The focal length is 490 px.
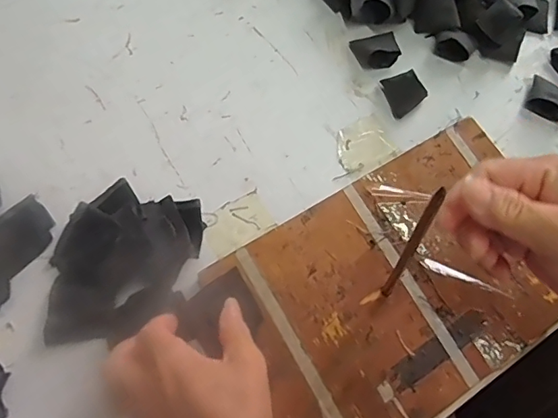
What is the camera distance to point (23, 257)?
1.414ft

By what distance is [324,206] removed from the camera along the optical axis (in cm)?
41.2

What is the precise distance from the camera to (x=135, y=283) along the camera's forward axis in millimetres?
406

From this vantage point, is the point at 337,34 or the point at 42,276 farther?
the point at 337,34

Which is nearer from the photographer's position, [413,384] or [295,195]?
[413,384]

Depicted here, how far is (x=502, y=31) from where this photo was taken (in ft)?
1.409

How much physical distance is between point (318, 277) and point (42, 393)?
21.1cm

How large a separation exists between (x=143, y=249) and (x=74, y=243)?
0.058 metres

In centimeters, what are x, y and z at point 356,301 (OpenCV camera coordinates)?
(6.2, 6.9, 38.8)

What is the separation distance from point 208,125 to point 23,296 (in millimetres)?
195

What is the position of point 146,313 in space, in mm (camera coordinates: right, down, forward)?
(-96, 75, 402)

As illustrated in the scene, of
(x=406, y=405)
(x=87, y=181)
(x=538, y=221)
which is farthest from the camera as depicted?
(x=87, y=181)

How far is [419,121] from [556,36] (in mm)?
182

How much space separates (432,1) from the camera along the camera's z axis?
17.70 inches

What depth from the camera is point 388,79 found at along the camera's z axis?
1.438ft

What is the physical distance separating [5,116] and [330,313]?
1.124ft

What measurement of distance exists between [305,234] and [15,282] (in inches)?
8.92

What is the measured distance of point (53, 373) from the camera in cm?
40.2

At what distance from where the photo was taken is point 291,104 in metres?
0.458

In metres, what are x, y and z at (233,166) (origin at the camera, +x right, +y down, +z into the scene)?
(-0.038, -0.040, 0.443)

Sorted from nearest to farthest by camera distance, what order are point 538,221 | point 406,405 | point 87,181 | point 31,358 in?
1. point 538,221
2. point 406,405
3. point 31,358
4. point 87,181

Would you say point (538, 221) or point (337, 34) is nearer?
point (538, 221)

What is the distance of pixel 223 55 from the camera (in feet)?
1.571
